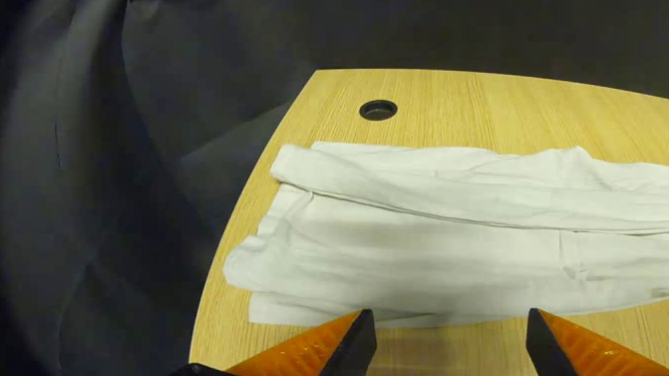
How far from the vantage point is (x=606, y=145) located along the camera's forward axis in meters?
0.35

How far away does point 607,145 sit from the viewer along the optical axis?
1.144 feet

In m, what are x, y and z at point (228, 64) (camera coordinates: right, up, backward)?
(-0.213, 0.245, -0.531)

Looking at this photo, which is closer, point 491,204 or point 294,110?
point 491,204

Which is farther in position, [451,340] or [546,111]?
[546,111]

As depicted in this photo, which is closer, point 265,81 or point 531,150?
point 531,150

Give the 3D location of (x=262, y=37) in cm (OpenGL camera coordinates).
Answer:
(-15.5, 29.9, -52.0)

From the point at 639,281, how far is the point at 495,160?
0.24 metres

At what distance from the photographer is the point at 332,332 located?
130mm

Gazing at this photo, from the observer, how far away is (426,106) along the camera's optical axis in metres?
0.48

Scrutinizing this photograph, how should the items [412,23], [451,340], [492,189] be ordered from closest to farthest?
[451,340] → [492,189] → [412,23]

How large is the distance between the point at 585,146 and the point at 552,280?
0.890 feet

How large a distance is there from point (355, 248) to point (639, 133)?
51.9 cm

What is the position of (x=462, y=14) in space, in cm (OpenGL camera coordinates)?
(18.6, 33.5, -43.1)

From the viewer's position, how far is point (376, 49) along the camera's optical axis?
1.770 feet

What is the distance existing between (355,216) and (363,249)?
0.05 m

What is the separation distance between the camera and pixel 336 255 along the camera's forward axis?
31.4cm

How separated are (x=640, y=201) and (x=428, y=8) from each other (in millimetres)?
472

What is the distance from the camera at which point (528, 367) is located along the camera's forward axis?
0.634ft

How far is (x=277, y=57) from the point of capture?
56.1cm

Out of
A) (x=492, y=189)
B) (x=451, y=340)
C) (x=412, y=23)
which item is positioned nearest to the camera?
(x=451, y=340)

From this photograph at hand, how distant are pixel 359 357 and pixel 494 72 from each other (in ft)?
1.98

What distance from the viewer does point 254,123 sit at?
622 mm
